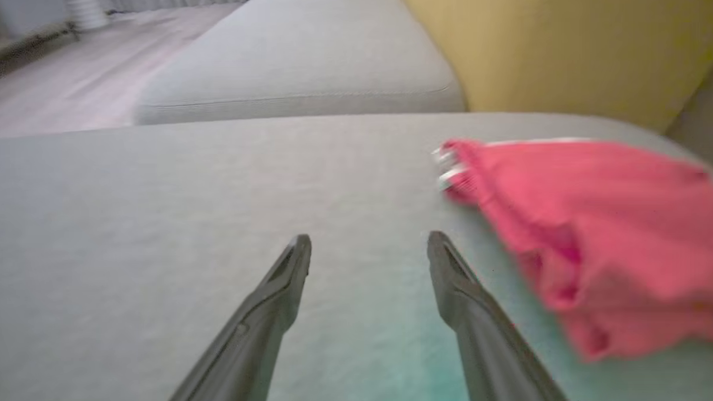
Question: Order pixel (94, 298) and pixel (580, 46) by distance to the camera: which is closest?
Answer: pixel (94, 298)

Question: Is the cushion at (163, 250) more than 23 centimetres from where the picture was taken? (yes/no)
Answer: no

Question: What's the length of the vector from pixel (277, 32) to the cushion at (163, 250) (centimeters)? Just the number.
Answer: 55.2

